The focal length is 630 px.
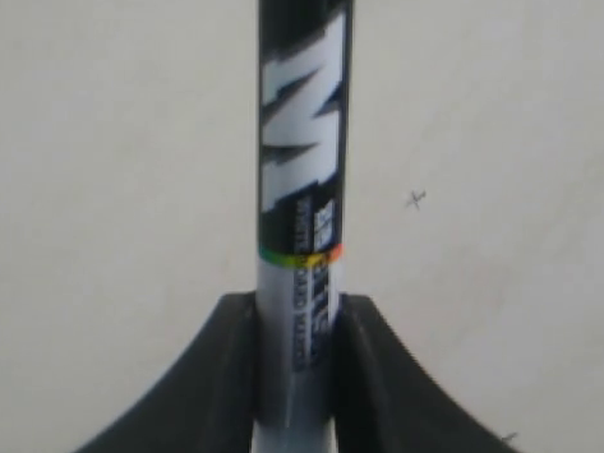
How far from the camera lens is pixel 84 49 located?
29.5 centimetres

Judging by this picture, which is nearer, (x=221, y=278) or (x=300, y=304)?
(x=300, y=304)

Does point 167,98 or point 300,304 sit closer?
point 300,304

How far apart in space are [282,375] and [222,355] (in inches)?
0.71

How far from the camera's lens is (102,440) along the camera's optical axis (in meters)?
0.07

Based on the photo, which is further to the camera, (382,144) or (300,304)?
(382,144)

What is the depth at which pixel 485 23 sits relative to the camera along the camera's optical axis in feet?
0.88

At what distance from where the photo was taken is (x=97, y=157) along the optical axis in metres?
0.30

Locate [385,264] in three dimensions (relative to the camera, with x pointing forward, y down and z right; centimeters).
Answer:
(28.0, 1.7, 3.7)

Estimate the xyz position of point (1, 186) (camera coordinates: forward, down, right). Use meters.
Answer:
(0.304, -0.019, -0.145)

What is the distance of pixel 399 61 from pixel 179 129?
10.6 centimetres

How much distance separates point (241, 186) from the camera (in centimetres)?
28.8

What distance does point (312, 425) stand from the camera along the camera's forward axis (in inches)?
4.42

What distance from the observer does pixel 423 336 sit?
279mm

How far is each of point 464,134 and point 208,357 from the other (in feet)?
0.68

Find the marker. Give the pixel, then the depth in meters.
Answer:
(304, 151), 0.090 meters

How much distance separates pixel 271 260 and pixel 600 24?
227 mm

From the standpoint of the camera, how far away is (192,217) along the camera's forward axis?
0.29 m
